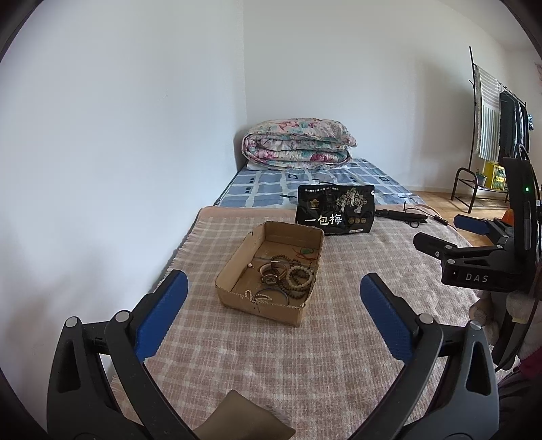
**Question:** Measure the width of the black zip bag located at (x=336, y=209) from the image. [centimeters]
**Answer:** 14.9 centimeters.

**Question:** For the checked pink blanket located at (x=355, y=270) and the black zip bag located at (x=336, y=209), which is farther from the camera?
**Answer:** The black zip bag.

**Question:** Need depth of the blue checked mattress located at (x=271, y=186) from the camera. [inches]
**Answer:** 41.6 inches.

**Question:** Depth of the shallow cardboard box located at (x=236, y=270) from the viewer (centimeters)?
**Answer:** 44.2 centimeters.

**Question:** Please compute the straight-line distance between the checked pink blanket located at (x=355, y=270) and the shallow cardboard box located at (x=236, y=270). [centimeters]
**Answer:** 27.6 centimeters.

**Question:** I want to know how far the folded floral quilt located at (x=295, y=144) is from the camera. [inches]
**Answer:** 50.4 inches.

